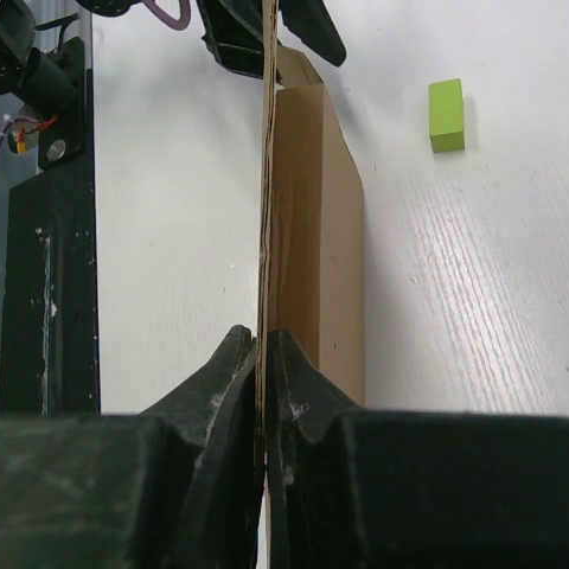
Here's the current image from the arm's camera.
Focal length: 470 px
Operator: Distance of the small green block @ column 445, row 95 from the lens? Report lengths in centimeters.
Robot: 36.5 centimeters
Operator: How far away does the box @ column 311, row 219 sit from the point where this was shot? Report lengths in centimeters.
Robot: 22.4 centimeters
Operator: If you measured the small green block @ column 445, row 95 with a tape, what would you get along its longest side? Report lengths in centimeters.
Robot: 5.5 centimeters
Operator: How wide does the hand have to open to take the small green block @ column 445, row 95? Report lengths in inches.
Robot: 1.0 inches
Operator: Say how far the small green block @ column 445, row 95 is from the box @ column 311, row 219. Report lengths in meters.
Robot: 0.219 meters
